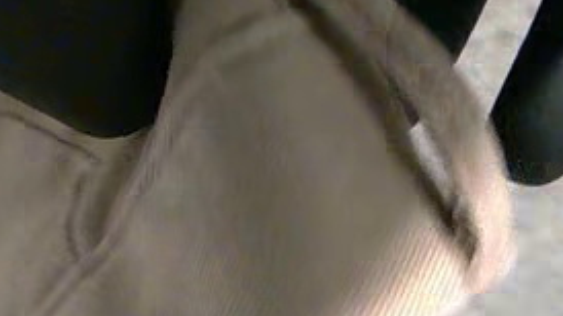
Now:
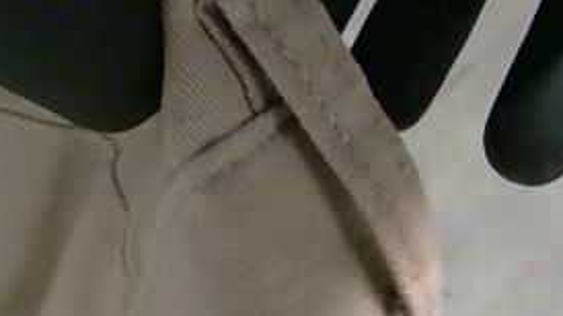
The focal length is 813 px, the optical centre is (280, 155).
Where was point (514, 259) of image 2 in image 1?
out of view
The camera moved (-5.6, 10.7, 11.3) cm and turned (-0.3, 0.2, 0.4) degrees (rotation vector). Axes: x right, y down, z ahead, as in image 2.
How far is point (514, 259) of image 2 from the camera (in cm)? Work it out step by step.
Match in image 1: out of view, so can't triangulate
Estimated depth ~ 54.1 cm
